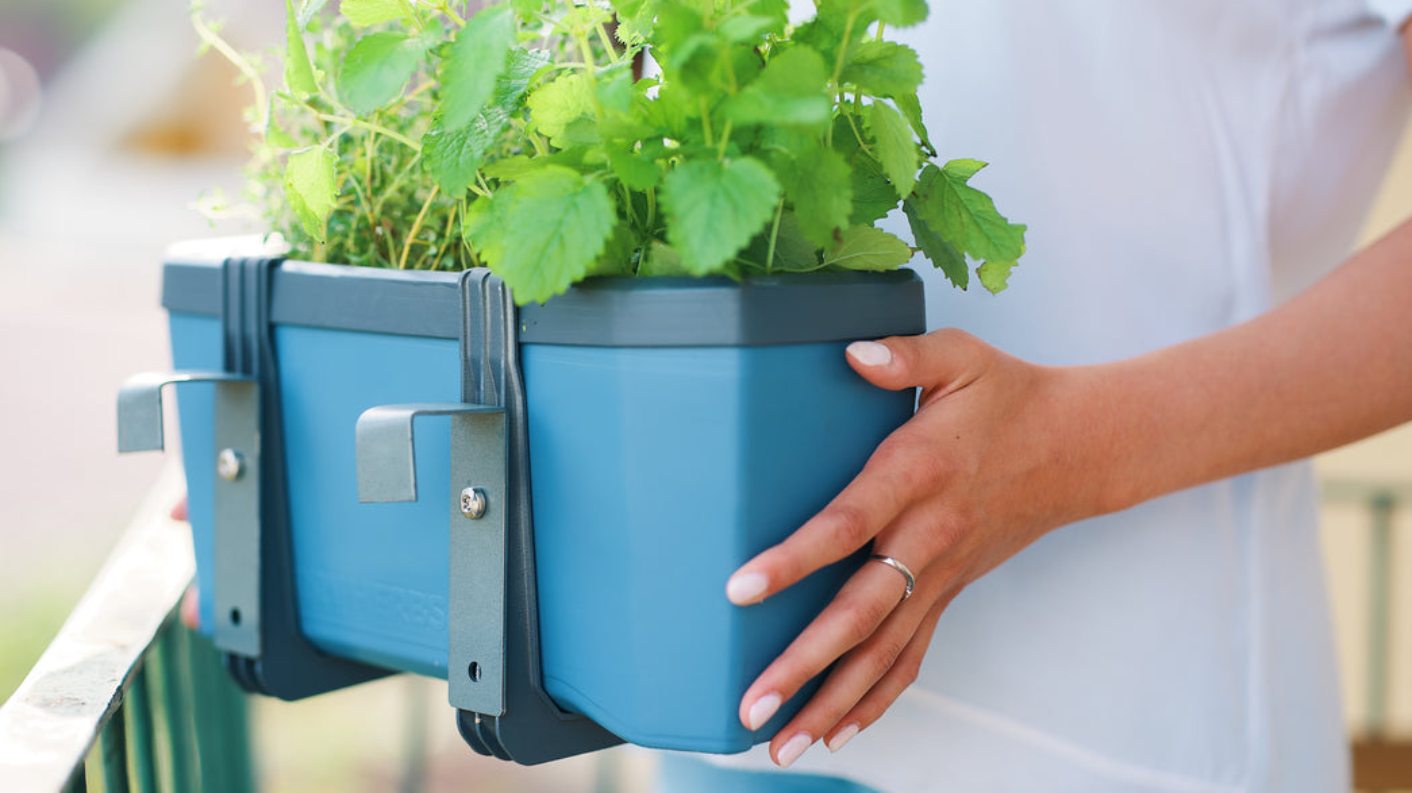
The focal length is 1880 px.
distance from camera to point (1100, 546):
0.856 m
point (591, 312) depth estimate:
0.692 m
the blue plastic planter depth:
0.704 m
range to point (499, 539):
0.729 m
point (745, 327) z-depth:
0.663 m
